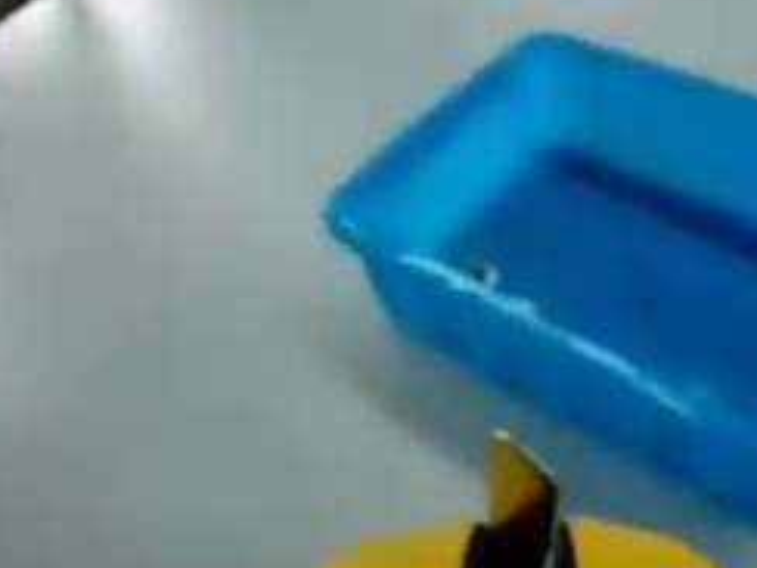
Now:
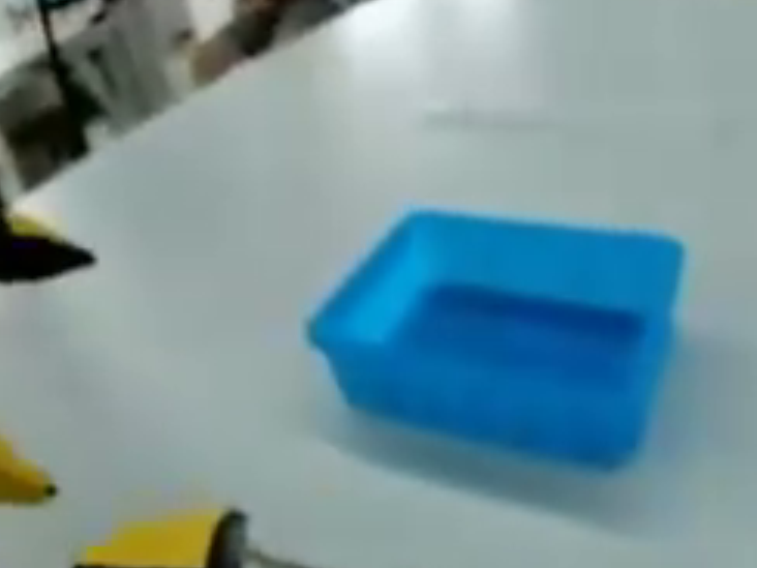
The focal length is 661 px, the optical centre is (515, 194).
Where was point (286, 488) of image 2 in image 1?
[277, 452]
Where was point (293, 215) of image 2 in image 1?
[383, 20]
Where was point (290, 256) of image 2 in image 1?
[366, 74]
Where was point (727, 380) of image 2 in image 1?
out of view
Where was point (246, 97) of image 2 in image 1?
out of view
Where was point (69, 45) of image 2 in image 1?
out of view
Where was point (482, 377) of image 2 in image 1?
[611, 365]
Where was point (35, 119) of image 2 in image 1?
out of view
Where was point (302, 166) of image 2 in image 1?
out of view
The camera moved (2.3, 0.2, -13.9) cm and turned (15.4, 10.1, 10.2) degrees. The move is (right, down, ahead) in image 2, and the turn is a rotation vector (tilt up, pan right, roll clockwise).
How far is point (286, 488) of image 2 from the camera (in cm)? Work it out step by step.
In image 1: (277, 452)
Lens distortion: too large to triangulate
Depth by eye: about 29.4 cm
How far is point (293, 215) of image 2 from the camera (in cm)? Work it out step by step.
In image 1: (383, 20)
Lens distortion: too large to triangulate
Depth by eye: about 53.6 cm
